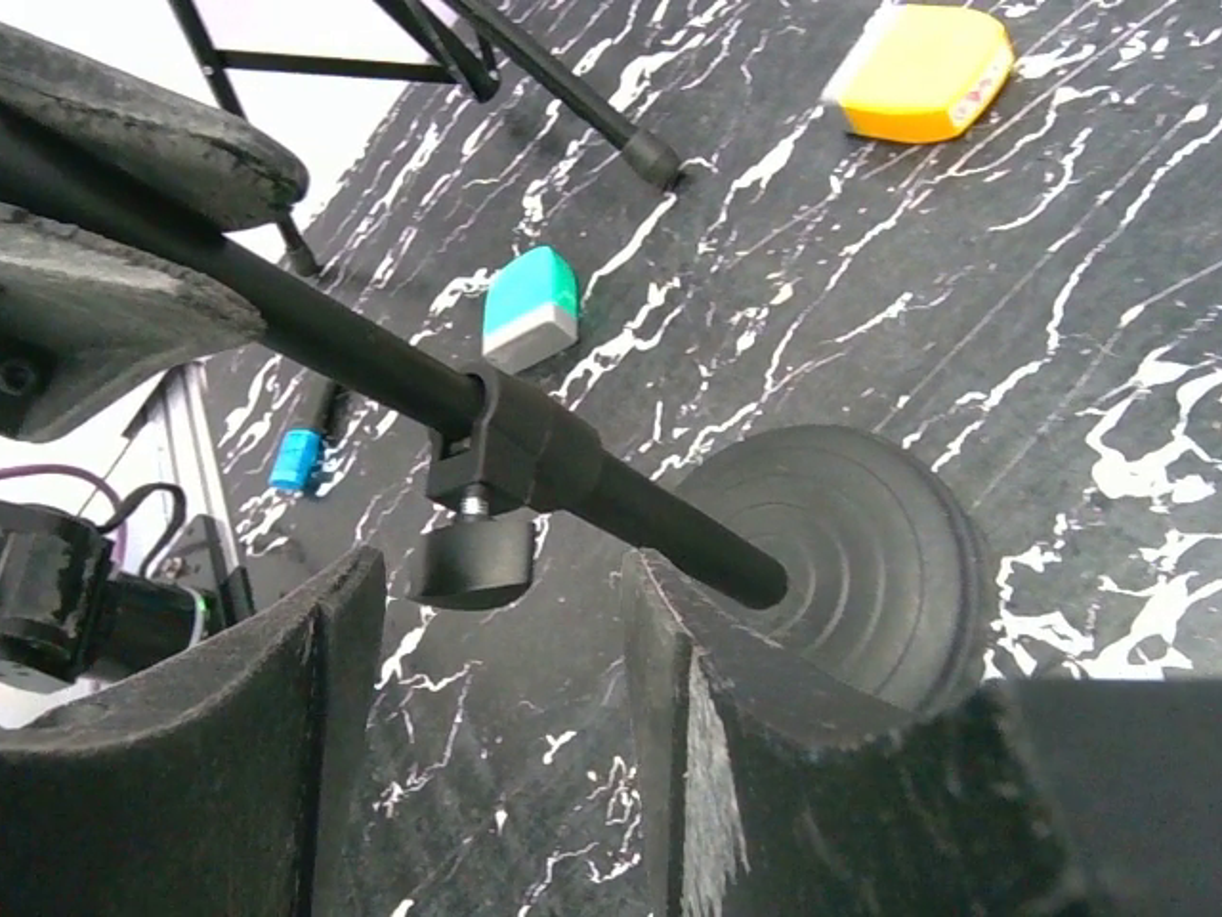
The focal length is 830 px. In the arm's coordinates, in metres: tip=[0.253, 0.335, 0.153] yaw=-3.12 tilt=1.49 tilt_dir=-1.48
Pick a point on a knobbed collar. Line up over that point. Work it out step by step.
Knobbed collar: at (495, 478)
Where the gripper would land: (498, 564)
Offset right in the image ≈ 0.006 m
Offset up in the image ≈ 0.013 m
Image right, in the arm's axes = (cos(yaw), sin(yaw)) = (cos(-3.12), sin(-3.12)) = (-1.000, -0.022)
Image up, in the arm's axes = (-sin(yaw), cos(yaw)) = (0.022, -1.000)
Move = offset right · image right + offset up · image up = 0.006 · (-1.000, -0.022) + 0.013 · (0.022, -1.000) = (-0.006, -0.013) m
Goal = tip + move = (0.253, 0.335) + (-0.006, -0.013) = (0.247, 0.322) m
Length of the move = √((-0.006)² + (-0.013)²) = 0.014 m
Lined up before the move (within 0.02 m)? 0.014 < 0.02, so yes
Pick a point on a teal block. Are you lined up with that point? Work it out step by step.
Teal block: at (529, 306)
Where the gripper would land: (498, 564)
Offset right in the image ≈ -0.084 m (measured in the arm's xy plane; from this camera angle, the point appears right of the landing spot)
Offset up in the image ≈ 0.201 m
Image right, in the arm's axes = (cos(yaw), sin(yaw)) = (cos(-3.12), sin(-3.12)) = (-1.000, -0.022)
Image up, in the arm's axes = (-sin(yaw), cos(yaw)) = (0.022, -1.000)
Move = offset right · image right + offset up · image up = -0.084 · (-1.000, -0.022) + 0.201 · (0.022, -1.000) = (0.088, -0.199) m
Goal = tip + move = (0.253, 0.335) + (0.088, -0.199) = (0.341, 0.136) m
Length of the move = √(0.088² + (-0.199)²) = 0.218 m
Lined up (within 0.02 m)? 0.218 ≥ 0.02, so no
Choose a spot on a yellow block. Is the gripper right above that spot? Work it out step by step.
Yellow block: at (927, 65)
Where the gripper would land: (498, 564)
Offset right in the image ≈ 0.094 m
Offset up in the image ≈ 0.200 m
Image right, in the arm's axes = (cos(yaw), sin(yaw)) = (cos(-3.12), sin(-3.12)) = (-1.000, -0.022)
Image up, in the arm's axes = (-sin(yaw), cos(yaw)) = (0.022, -1.000)
Move = offset right · image right + offset up · image up = 0.094 · (-1.000, -0.022) + 0.200 · (0.022, -1.000) = (-0.090, -0.202) m
Goal = tip + move = (0.253, 0.335) + (-0.090, -0.202) = (0.163, 0.133) m
Length of the move = √((-0.090)² + (-0.202)²) = 0.221 m
Lined up (within 0.02 m)? 0.221 ≥ 0.02, so no
